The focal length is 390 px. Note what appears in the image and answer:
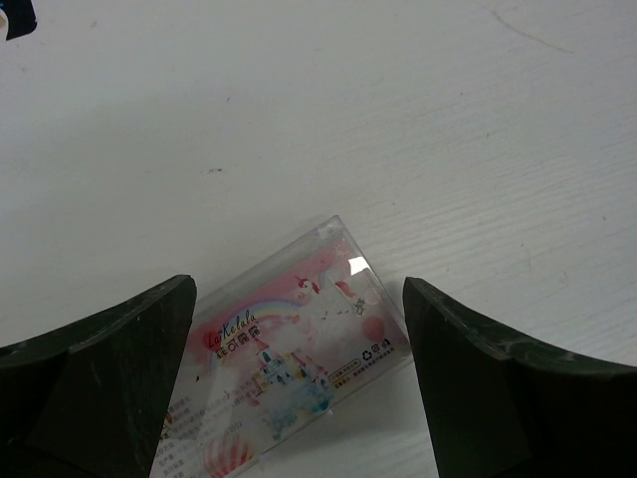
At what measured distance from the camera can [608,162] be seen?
166 millimetres

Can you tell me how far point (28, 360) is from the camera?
0.07m

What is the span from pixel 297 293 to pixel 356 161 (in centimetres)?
6.2

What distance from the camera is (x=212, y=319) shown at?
6.06 inches

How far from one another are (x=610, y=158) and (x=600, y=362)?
0.14m

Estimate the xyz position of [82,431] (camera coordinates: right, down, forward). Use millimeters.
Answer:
(-48, 39, 81)

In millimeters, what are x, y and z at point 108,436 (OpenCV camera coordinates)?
(-48, 46, 91)

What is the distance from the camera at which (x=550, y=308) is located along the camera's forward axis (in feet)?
0.52

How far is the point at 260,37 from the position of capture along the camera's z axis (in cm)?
17.5

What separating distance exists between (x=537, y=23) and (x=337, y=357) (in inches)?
6.78

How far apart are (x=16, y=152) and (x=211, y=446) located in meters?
0.15

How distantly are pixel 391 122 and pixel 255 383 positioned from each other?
0.397ft

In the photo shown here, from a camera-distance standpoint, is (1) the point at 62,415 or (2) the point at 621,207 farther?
(2) the point at 621,207

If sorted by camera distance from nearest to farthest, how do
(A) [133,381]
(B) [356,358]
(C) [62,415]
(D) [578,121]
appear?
(C) [62,415]
(A) [133,381]
(B) [356,358]
(D) [578,121]

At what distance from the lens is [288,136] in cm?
16.9

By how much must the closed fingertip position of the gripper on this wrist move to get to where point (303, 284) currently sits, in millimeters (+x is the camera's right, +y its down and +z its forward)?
(2, -1, 1)

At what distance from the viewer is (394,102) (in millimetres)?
171

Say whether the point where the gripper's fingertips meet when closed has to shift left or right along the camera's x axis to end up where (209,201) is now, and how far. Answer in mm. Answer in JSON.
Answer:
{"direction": "left", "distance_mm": 38}

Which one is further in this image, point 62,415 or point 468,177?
point 468,177

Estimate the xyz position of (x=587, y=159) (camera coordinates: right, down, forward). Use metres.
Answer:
(0.119, -0.036, 0.167)

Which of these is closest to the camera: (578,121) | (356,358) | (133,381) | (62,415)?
(62,415)

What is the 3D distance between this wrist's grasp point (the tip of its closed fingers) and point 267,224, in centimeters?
3.1

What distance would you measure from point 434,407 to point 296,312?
5.9 cm

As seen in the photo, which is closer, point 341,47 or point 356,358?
point 356,358

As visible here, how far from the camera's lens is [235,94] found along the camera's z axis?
172 millimetres

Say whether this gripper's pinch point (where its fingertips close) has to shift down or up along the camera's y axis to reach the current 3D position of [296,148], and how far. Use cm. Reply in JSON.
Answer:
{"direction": "up", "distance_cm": 5.7}

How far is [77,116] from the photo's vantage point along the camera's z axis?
171mm
